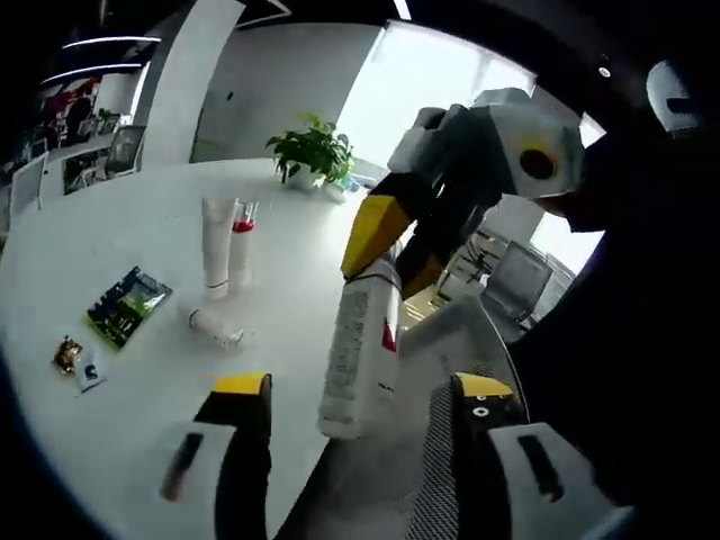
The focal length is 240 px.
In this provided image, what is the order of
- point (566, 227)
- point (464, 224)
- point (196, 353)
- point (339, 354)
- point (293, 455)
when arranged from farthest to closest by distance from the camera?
point (566, 227)
point (196, 353)
point (293, 455)
point (464, 224)
point (339, 354)

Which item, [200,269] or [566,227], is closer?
[200,269]

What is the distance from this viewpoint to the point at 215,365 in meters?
0.254

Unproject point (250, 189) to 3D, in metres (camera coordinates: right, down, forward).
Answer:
(-0.451, -0.318, 0.822)

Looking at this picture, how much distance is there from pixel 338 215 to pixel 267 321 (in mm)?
623

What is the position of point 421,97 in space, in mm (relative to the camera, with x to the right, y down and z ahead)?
(582, -1775, 1919)

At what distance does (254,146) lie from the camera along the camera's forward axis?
2.525 metres

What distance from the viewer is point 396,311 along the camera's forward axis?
0.405ft

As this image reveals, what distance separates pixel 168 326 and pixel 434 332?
39.5cm

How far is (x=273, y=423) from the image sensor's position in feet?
0.741

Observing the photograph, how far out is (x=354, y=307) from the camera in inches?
4.60

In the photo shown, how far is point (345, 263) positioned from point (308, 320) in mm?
298

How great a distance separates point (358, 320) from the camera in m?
0.111

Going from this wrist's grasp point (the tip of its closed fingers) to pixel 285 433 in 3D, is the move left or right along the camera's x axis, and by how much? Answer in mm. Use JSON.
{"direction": "left", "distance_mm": 91}

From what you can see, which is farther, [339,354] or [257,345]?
[257,345]

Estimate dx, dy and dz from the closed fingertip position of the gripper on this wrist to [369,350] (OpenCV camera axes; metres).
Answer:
(0.005, -0.015, -0.023)

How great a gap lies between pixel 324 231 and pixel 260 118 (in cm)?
269.9

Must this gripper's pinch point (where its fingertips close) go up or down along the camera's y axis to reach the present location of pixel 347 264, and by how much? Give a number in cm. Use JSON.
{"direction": "up", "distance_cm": 5.3}

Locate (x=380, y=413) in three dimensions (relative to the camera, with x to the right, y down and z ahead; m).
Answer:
(0.007, 0.063, 0.091)

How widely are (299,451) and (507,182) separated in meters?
0.331

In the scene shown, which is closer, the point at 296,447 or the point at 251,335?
the point at 296,447

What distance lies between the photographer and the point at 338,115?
7.172 feet

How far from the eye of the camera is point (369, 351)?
0.101 metres

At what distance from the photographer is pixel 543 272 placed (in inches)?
59.47

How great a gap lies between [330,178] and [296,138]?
252mm

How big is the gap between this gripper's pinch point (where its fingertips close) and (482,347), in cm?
18.5

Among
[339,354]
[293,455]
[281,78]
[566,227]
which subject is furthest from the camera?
[281,78]
